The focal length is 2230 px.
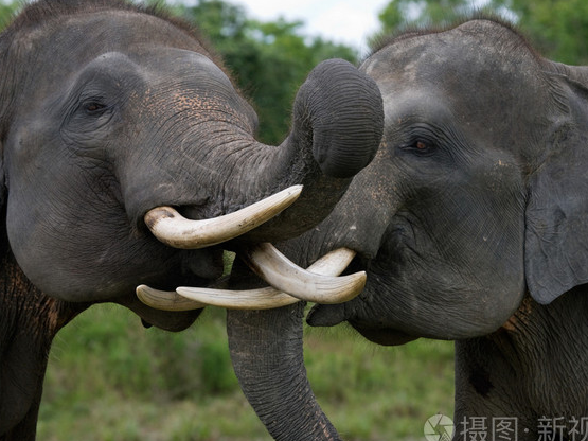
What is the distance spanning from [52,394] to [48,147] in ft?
39.0

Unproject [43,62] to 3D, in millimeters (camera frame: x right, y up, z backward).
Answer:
(-915, 580, -8163)

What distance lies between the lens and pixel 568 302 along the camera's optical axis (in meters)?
8.84

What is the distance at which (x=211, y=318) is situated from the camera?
2268cm

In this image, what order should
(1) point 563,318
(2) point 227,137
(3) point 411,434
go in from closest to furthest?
1. (2) point 227,137
2. (1) point 563,318
3. (3) point 411,434

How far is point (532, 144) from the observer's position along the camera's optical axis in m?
8.50

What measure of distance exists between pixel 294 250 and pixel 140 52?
0.95 m

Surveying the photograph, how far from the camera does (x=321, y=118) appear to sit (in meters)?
6.38

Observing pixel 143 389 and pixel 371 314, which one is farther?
pixel 143 389

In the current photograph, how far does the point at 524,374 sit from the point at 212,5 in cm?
2054

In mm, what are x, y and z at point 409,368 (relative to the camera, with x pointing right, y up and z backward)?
(1107, -1417, -21391)

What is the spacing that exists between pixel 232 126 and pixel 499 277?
4.48 ft

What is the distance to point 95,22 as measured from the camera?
324 inches

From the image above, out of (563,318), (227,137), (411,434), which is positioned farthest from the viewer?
(411,434)

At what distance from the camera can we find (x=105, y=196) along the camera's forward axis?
774cm

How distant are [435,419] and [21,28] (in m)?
4.25

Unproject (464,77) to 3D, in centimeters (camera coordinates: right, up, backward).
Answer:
(65, 54, -846)

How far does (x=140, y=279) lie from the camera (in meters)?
7.76

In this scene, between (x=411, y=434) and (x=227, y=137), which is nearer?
(x=227, y=137)

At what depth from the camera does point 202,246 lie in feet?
22.6

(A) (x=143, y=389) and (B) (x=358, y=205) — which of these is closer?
(B) (x=358, y=205)

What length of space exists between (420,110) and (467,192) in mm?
349

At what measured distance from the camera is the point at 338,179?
21.9ft
